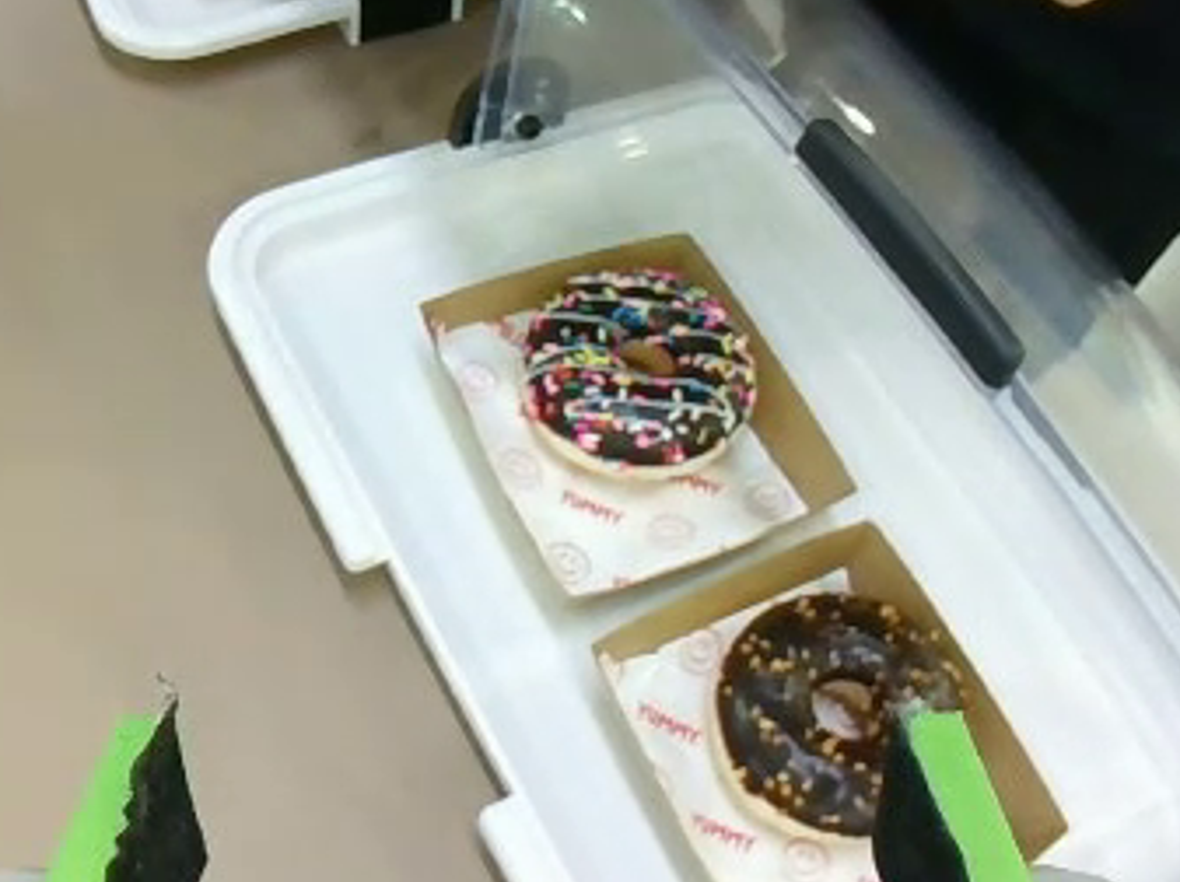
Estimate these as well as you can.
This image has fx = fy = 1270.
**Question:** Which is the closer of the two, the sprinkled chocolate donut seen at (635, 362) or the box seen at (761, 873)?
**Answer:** The box.

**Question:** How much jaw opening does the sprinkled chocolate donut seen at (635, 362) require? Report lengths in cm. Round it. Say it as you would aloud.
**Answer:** Nine centimetres.

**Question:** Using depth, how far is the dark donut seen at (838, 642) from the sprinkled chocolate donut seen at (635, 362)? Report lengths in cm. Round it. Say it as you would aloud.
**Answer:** Thirteen centimetres.

